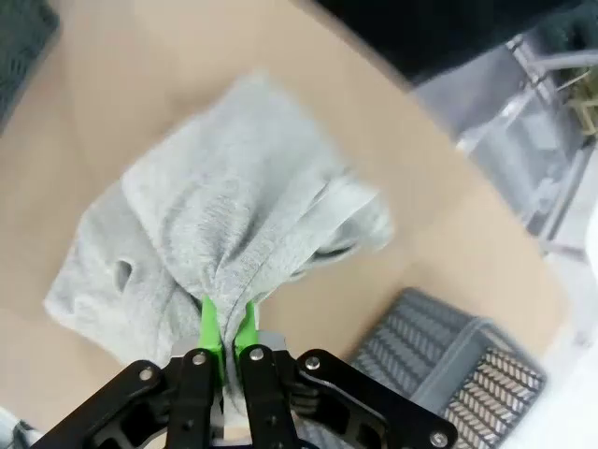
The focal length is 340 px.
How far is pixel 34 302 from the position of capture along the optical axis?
0.285 metres

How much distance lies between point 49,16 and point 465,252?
525 millimetres

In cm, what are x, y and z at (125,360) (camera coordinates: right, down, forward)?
(-17.9, 13.2, 30.6)

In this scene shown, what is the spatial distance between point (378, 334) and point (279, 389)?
0.290 metres

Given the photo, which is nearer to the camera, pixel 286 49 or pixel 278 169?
pixel 278 169

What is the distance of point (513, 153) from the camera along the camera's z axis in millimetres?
1292

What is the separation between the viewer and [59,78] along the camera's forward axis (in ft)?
0.818

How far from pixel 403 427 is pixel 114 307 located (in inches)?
11.19

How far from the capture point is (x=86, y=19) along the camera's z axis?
0.241 meters

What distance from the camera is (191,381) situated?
0.092 metres

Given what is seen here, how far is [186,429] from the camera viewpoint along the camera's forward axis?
0.076 metres

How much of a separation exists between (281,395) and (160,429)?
0.153 ft

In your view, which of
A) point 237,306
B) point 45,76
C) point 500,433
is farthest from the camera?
point 500,433

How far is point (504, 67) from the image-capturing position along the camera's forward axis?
1.345 m

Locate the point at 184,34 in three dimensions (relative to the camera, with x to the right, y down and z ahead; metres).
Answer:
(-0.106, -0.186, 0.270)

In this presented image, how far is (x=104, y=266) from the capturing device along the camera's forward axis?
0.276 metres

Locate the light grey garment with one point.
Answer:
(225, 235)

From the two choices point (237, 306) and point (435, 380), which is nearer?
point (237, 306)
